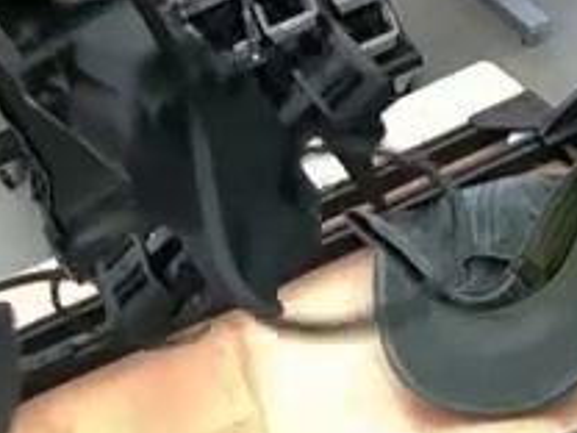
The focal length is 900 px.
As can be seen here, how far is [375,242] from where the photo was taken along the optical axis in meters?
0.678

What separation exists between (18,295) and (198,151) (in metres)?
0.596

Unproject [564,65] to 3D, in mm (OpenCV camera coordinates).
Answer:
(717, -398, 2390)

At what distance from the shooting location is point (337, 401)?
0.634 m

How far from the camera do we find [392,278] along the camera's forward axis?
2.136 feet

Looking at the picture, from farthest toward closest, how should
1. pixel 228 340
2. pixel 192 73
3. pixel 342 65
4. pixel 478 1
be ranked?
pixel 478 1
pixel 228 340
pixel 342 65
pixel 192 73

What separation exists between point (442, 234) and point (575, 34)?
197.0cm

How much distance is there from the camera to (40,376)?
74.4 cm

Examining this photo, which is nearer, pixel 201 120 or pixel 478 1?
pixel 201 120

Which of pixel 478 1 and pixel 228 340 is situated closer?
pixel 228 340

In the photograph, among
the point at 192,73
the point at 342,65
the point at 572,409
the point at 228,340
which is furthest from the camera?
the point at 228,340

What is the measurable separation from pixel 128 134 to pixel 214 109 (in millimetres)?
32

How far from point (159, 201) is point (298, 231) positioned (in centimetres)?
6.9

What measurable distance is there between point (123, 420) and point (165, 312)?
26.9cm

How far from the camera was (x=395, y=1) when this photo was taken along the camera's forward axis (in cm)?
301.1

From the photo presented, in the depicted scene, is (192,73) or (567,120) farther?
(567,120)

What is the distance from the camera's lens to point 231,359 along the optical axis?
0.703 metres

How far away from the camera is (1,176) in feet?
9.488

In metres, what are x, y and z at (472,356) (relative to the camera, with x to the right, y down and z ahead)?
(0.120, 0.092, 0.605)

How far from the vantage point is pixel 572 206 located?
0.623 meters

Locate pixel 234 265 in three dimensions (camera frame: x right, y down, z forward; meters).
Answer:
(-0.022, 0.019, 0.358)

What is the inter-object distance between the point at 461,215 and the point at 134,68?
42.9cm

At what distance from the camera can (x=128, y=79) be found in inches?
12.17
